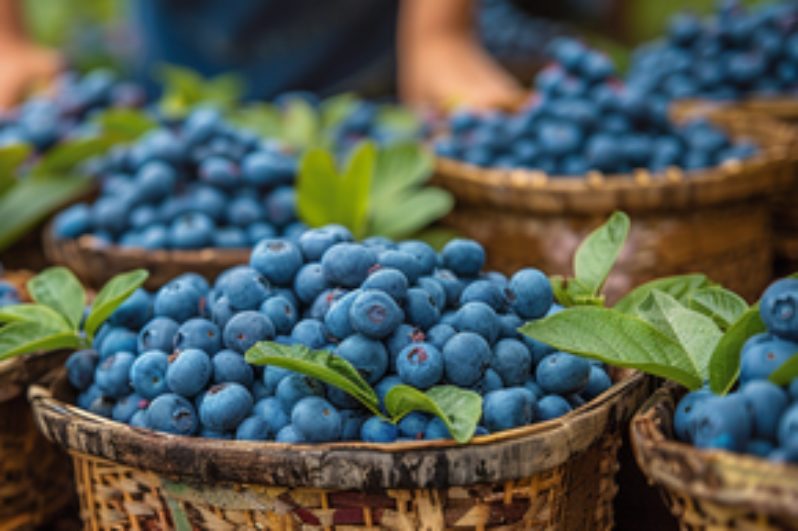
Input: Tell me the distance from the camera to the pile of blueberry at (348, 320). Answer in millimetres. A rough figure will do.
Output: 422 mm.
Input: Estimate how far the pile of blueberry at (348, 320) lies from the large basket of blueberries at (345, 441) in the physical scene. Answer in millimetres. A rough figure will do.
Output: 39 mm.
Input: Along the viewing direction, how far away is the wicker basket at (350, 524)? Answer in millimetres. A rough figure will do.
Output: 416 mm.
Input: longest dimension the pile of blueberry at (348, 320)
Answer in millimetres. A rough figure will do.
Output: 171 mm.
